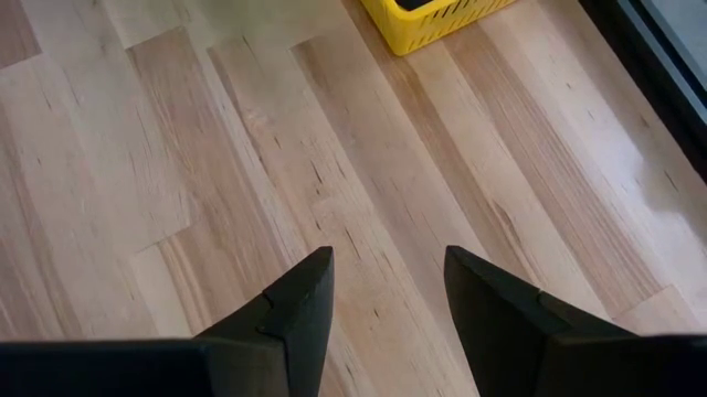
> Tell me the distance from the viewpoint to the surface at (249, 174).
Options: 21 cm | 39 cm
21 cm
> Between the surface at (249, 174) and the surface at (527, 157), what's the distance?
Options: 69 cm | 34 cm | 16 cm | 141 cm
16 cm
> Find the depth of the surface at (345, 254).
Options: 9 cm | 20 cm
20 cm
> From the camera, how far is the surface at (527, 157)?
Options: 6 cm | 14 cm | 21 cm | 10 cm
21 cm
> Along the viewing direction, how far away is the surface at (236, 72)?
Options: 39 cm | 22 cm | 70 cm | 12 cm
22 cm
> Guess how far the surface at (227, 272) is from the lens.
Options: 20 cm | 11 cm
20 cm
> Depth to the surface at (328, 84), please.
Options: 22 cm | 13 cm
22 cm
